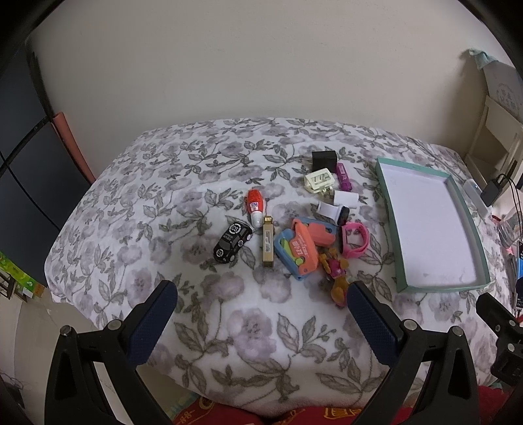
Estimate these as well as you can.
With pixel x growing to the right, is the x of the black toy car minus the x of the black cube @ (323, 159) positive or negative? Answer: Negative.
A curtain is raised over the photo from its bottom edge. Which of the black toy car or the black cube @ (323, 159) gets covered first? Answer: The black toy car.
